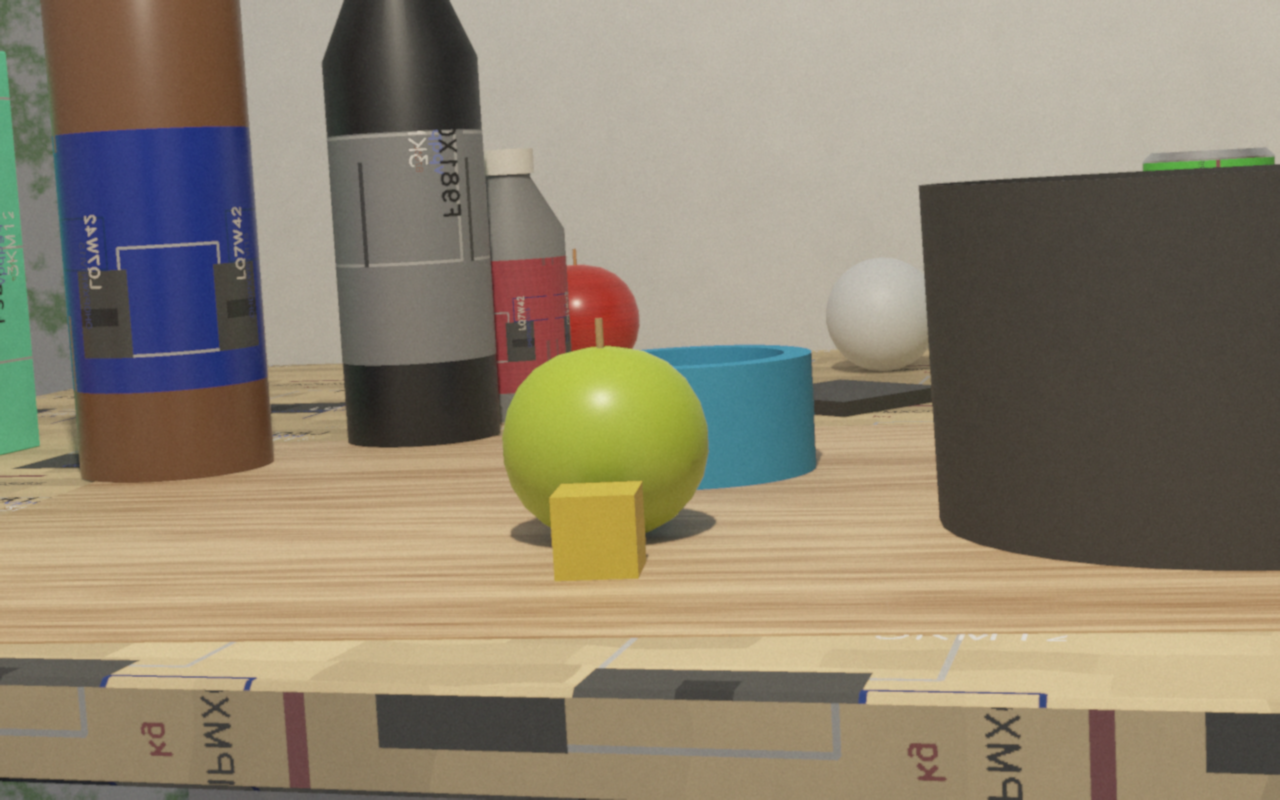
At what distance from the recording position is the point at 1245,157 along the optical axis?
0.982 m

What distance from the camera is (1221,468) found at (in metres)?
0.563

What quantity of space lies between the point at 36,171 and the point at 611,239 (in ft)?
5.915

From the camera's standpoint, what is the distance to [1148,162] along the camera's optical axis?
1.008 m

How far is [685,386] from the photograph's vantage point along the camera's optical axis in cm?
66.0

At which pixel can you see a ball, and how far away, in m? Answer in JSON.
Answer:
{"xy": [879, 314], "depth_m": 1.141}

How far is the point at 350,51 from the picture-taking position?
92.2 cm

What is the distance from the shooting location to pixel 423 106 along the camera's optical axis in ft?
3.022

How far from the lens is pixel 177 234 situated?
85.7 centimetres

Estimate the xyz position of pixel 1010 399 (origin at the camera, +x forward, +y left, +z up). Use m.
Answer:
(0.601, -0.114, 0.000)

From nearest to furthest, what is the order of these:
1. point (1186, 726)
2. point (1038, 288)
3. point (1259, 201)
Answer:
point (1186, 726)
point (1259, 201)
point (1038, 288)

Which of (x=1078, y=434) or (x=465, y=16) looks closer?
(x=1078, y=434)

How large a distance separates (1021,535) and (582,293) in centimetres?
61.9

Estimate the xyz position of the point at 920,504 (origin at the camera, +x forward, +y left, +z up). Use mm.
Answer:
(706, -101, -38)

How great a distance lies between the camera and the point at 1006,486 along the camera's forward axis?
1.995ft

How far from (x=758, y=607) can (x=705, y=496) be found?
197mm

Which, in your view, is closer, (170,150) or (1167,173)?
(1167,173)

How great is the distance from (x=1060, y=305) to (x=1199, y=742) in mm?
178
